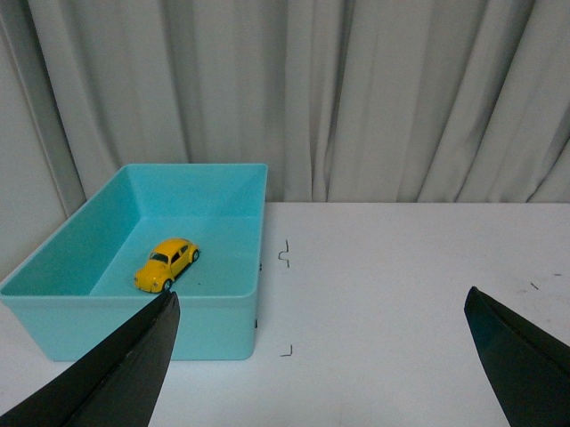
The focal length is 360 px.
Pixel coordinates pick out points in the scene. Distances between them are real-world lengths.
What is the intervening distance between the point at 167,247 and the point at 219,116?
0.767 feet

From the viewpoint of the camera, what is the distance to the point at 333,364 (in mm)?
381

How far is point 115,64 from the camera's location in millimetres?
535

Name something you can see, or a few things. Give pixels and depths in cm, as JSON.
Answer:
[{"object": "yellow beetle toy", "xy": [166, 263], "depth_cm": 45.2}, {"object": "turquoise bin", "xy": [223, 330], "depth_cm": 35.5}]

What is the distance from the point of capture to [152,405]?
0.276ft

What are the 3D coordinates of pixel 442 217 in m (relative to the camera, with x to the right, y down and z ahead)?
(0.287, -0.002, 0.646)

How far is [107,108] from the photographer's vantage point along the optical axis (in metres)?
0.57

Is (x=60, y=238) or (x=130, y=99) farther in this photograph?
(x=130, y=99)

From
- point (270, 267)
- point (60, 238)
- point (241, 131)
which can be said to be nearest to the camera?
point (60, 238)

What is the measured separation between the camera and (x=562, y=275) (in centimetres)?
51.1

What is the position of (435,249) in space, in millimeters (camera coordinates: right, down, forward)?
(239, 49, 562)

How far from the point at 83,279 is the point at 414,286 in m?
0.44

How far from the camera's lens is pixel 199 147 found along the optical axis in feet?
2.01

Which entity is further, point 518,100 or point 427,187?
point 427,187

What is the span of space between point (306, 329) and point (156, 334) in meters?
0.35

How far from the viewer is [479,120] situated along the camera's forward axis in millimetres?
593

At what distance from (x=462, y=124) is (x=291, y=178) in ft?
0.98

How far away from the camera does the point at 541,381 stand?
0.07 metres
